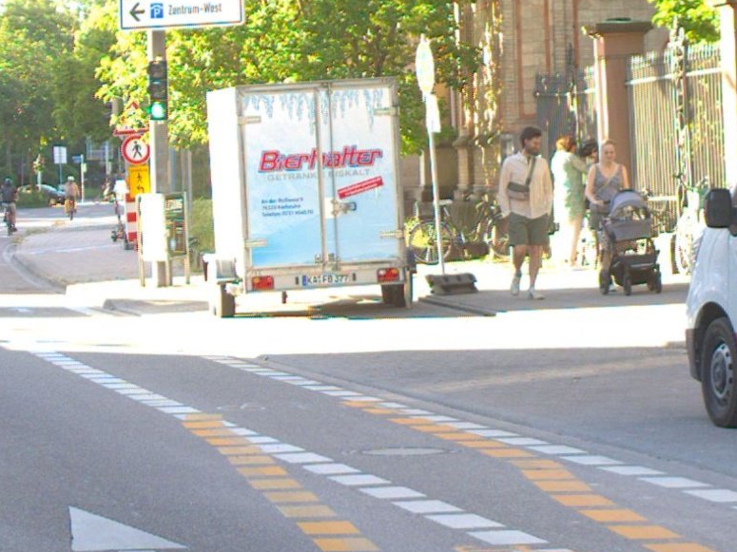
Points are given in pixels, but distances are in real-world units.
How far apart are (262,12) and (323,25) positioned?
10.8ft

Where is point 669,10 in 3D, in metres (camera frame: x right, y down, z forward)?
(4.32, -3.79, 47.08)

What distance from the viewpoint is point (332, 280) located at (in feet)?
115

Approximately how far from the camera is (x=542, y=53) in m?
46.9

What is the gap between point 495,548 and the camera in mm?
13855

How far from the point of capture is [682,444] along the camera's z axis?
18.7 meters

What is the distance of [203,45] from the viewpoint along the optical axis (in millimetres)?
45517

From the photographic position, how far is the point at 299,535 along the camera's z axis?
14.4 metres

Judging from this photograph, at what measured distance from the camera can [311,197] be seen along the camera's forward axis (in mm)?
35261

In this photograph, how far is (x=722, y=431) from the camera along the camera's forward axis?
19.4 m

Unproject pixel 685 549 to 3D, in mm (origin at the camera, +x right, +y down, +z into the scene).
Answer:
(1317, 1133, 13661)

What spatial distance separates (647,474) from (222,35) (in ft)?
96.7

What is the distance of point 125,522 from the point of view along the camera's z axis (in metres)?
14.9

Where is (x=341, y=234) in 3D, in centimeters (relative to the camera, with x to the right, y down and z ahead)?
(-29, -45, 3534)

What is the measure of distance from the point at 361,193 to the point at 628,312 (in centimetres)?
402
